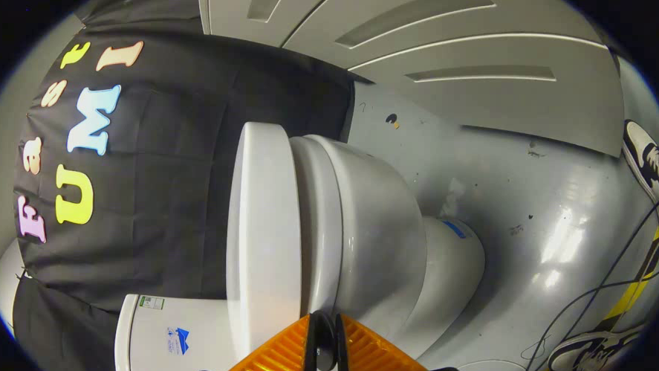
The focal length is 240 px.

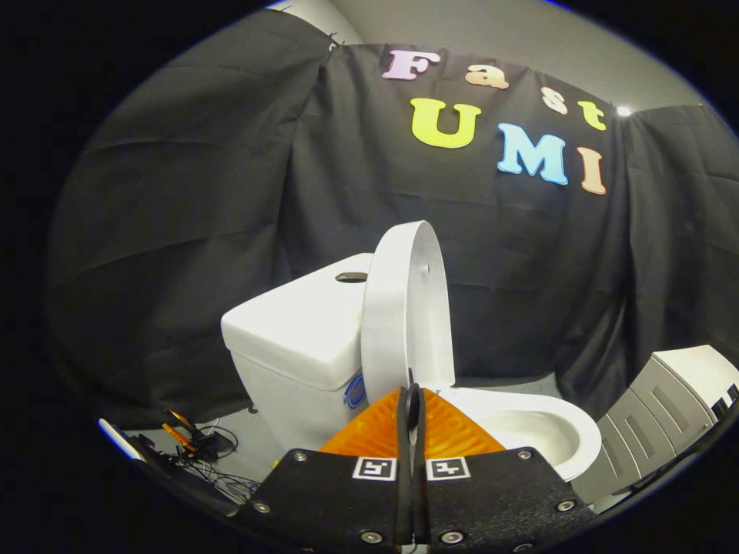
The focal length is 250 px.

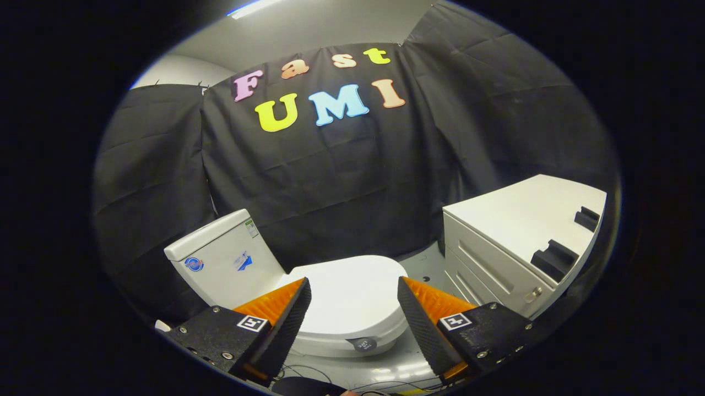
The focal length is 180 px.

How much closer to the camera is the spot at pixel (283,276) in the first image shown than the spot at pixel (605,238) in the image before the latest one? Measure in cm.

69.6 cm

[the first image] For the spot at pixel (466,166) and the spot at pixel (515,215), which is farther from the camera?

the spot at pixel (466,166)

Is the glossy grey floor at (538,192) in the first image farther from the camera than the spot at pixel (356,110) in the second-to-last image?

no

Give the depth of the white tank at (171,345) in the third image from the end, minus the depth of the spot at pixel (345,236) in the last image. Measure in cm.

-85.8 cm

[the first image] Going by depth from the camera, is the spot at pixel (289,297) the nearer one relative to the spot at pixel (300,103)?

yes

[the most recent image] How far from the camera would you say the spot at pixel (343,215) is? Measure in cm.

approx. 111.1 cm

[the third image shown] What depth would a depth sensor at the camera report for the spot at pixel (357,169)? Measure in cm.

approx. 107.2 cm

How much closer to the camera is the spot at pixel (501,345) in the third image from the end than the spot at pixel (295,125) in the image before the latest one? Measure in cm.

65.5 cm

